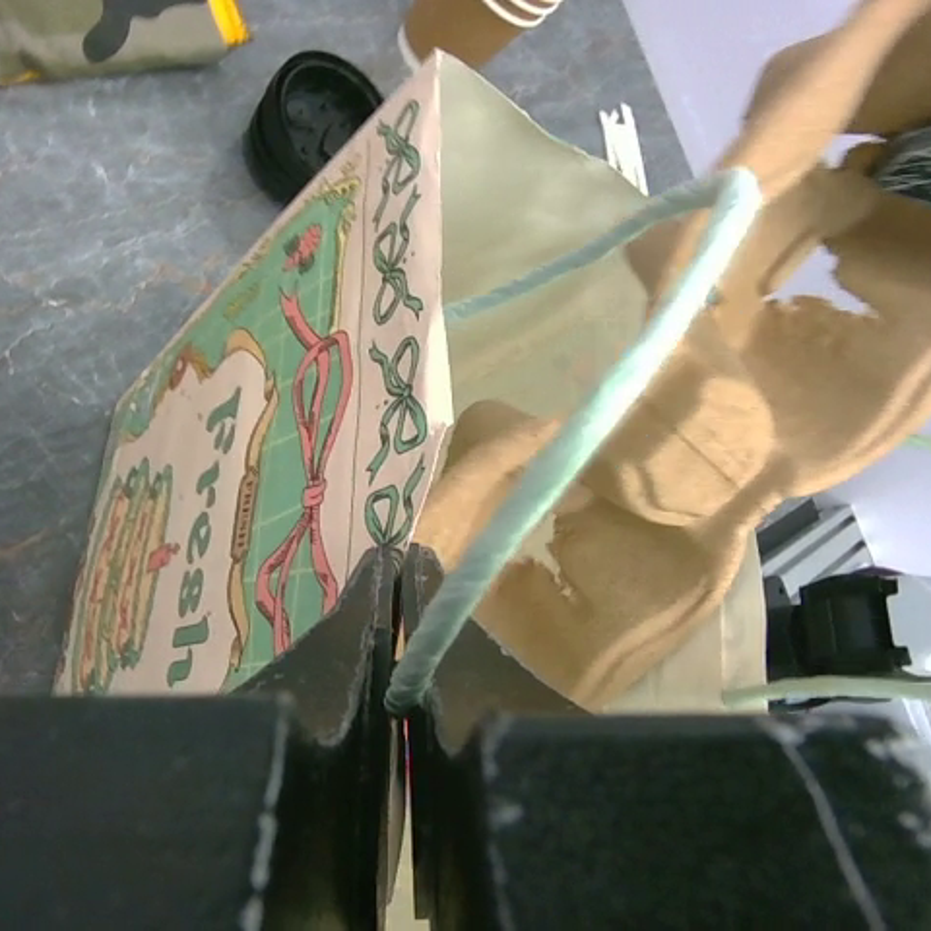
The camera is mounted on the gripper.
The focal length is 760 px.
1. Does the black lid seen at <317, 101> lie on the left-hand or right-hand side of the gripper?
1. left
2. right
1. left
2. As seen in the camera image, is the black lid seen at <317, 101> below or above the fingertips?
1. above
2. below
1. above
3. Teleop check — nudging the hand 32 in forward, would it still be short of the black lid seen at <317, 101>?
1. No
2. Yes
1. No
